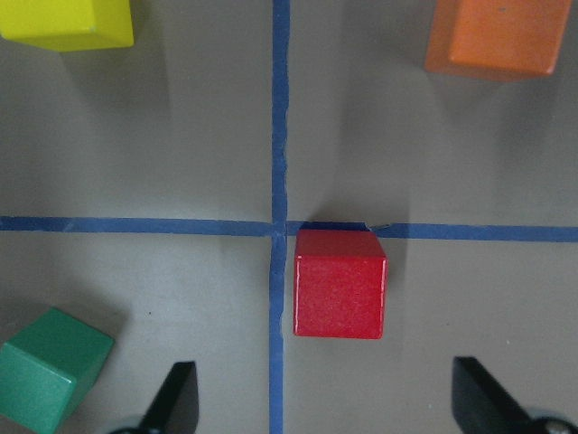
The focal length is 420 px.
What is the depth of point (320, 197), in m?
0.262
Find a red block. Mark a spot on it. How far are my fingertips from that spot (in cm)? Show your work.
Where the fingertips would meet: pixel (321, 368), depth ~ 16.0 cm
Red block: pixel (340, 280), depth ~ 22.2 cm
Forward = object depth - fingertip depth = 22.2 - 16.0 = 6.2 cm
Right of the fingertips ~ 1.4 cm
Down from the fingertips ~ -2.4 cm
Straight-line distance = sqrt(forward**2 + right**2 + down**2) = sqrt(6.2**2 + 1.4**2 + (-2.4)**2) = 6.8 cm
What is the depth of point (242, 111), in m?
0.251
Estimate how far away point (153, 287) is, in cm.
28.1
